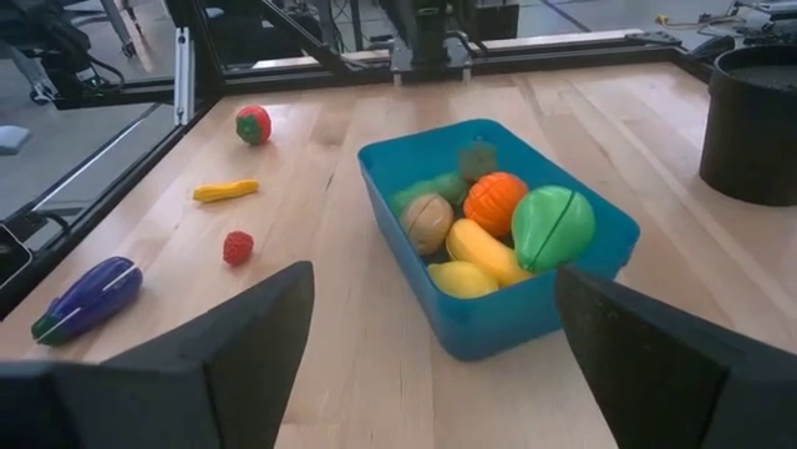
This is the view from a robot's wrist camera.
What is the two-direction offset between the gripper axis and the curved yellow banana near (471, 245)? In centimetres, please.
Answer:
4.2 centimetres right, 6.1 centimetres down
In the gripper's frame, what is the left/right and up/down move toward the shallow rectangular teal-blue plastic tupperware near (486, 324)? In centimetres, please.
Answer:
3.7 centimetres right, 7.1 centimetres down
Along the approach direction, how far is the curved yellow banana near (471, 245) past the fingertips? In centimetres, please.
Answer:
17.0 centimetres
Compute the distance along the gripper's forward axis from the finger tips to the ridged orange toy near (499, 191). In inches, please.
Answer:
7.9 inches
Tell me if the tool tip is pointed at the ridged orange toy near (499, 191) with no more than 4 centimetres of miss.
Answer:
no
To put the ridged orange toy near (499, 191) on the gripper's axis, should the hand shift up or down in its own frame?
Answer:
down
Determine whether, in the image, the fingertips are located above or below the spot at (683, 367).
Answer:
above
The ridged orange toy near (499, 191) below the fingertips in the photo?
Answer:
no
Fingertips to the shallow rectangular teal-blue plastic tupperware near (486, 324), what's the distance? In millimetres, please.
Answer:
119 millimetres
